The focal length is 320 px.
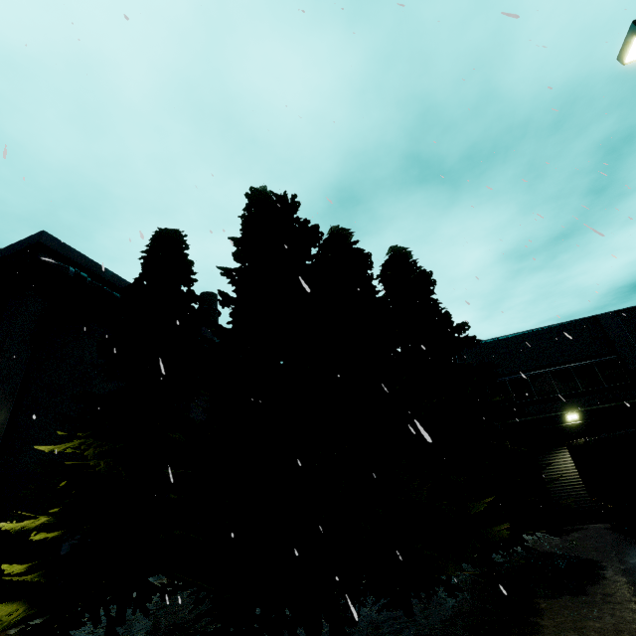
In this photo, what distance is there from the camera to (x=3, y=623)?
8844mm

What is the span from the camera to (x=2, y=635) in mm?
10828

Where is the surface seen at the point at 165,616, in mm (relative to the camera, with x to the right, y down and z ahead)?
(-5010, 9809, 10445)

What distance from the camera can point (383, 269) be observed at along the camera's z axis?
1689 centimetres

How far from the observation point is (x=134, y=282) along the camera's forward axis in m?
14.7

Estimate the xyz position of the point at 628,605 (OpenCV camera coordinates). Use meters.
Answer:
(6.84, 6.34, 7.00)

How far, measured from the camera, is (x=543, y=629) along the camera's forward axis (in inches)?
256

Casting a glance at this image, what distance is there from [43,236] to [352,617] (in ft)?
65.1

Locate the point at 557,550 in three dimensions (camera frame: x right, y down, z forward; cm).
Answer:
(898, 868, 1190)

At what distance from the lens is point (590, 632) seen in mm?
6160

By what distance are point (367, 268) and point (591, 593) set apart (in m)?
10.8

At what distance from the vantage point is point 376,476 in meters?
8.41

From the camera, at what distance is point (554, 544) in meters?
12.8

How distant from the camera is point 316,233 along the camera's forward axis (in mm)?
12594
